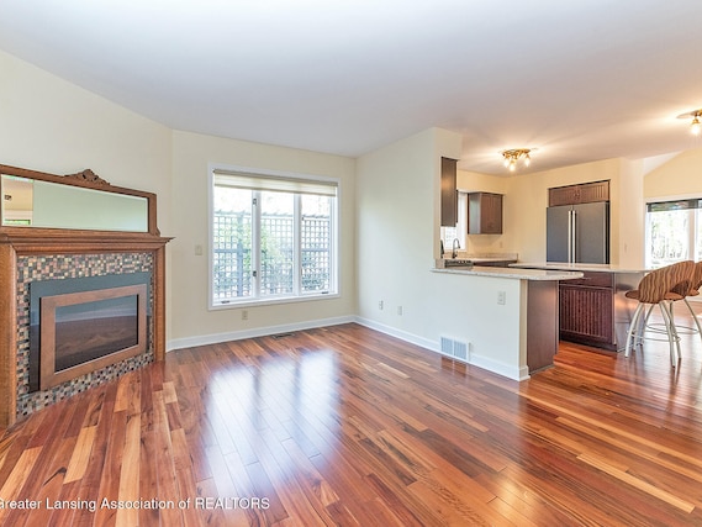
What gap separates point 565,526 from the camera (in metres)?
1.42

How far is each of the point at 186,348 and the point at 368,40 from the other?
12.0 ft

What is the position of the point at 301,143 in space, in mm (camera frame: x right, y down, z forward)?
(-656, -1585, 4414)

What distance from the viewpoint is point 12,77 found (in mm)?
2395

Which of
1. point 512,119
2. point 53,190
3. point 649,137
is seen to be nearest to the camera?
point 53,190

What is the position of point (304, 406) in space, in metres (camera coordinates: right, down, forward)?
(-0.36, 1.08, 2.52)

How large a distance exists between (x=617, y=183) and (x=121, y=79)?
6.50 metres

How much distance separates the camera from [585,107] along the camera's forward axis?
327 cm

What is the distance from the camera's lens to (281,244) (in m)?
4.75

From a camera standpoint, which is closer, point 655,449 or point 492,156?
point 655,449

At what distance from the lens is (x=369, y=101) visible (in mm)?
3110

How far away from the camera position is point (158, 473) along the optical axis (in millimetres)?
1753

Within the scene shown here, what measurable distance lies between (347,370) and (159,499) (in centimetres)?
187

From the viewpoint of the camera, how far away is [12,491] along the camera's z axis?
5.31ft

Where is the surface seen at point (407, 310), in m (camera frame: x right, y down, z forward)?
(0.73, 0.60, 4.30)

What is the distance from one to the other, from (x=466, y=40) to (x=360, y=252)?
3299 millimetres

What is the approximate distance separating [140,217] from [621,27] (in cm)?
413

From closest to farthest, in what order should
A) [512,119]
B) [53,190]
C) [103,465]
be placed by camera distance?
[103,465] < [53,190] < [512,119]

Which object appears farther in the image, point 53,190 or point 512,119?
point 512,119

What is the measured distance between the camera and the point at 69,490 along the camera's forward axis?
163 centimetres

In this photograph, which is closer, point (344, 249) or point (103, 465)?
point (103, 465)

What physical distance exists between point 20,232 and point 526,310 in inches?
159

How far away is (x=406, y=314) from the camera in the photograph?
432 cm
